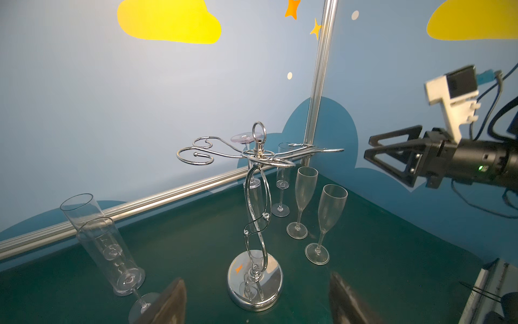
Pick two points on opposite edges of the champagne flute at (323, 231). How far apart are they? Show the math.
Real size ≈ 21.8 cm
Endpoints: (314, 263), (337, 185)
Apparent size = √((337 − 314)² + (263 − 185)²) = 81 px
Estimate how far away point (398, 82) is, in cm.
59.3
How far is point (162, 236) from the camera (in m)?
0.562
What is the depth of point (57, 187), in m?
0.475
